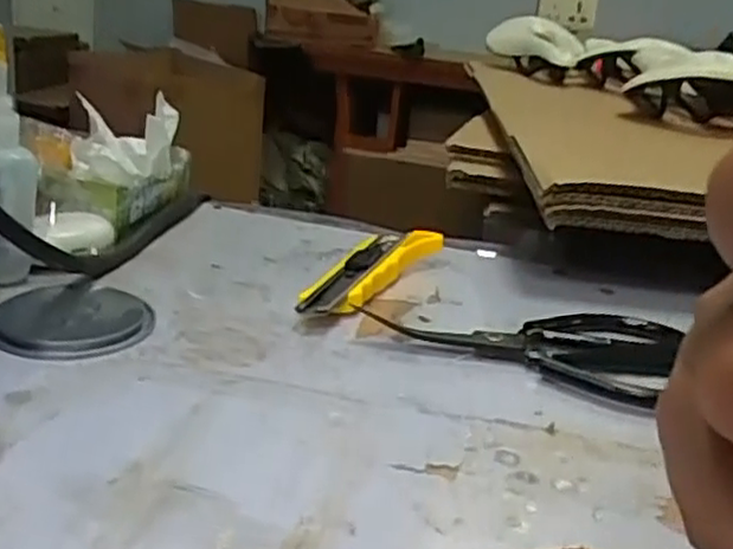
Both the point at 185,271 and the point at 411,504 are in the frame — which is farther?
the point at 185,271

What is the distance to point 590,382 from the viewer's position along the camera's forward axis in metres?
0.398

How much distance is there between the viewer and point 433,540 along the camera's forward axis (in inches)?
11.20

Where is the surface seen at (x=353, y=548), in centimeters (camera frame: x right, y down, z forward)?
(-0.4, 9.4, 27.7)

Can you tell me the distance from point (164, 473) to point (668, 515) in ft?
0.627

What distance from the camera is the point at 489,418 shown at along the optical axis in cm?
36.8

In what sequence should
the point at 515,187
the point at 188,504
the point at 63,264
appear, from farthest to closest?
the point at 515,187, the point at 63,264, the point at 188,504

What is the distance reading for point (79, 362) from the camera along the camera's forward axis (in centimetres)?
38.2

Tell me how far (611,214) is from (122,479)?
333 mm

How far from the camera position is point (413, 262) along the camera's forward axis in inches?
21.62

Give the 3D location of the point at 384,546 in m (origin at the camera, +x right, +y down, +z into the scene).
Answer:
(0.006, 0.093, 0.279)

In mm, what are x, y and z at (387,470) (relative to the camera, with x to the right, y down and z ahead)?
(8, 78, 321)

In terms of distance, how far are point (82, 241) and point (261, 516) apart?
262 mm

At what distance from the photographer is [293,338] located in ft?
1.410

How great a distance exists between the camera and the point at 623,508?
31.3 centimetres

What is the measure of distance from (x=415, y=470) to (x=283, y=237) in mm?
299

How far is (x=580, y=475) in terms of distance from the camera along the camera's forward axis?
33.0 cm

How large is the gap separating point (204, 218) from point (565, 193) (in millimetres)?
265

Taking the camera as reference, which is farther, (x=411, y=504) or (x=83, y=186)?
(x=83, y=186)

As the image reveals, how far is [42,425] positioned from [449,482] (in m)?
0.165

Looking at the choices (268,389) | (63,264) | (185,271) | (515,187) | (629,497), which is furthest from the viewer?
(515,187)

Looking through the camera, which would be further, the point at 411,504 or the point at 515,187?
the point at 515,187

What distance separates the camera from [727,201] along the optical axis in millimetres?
125
